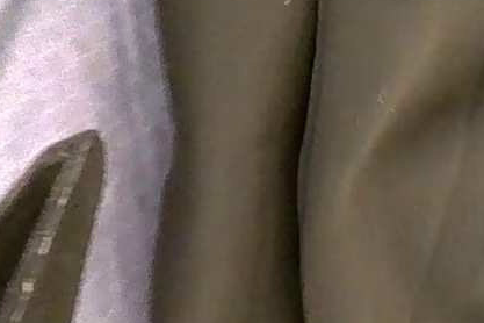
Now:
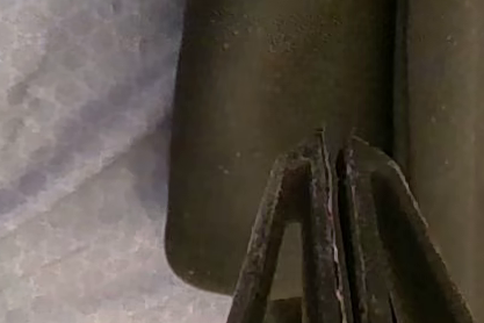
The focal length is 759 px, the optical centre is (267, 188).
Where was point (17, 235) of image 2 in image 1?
out of view
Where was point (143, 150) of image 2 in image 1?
out of view
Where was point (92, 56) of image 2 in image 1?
out of view
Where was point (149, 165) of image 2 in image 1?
out of view
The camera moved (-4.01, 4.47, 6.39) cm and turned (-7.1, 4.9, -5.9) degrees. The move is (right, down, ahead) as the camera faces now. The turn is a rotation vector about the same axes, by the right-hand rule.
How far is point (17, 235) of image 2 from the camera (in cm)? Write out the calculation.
Same point in image 1: out of view, so can't triangulate
Depth by eye ≈ 18.9 cm
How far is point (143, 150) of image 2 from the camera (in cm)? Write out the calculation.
Same point in image 1: out of view, so can't triangulate
Depth by eye ≈ 18.7 cm
